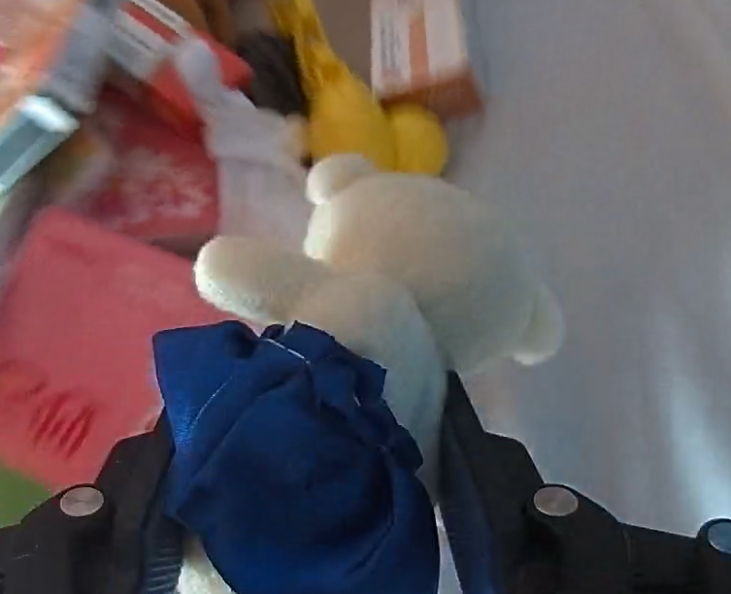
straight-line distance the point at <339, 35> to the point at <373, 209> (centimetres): 24
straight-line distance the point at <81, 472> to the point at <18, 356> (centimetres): 4
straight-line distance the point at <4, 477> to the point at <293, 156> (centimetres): 18
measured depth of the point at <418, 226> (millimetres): 118
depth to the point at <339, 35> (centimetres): 32
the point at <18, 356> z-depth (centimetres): 18
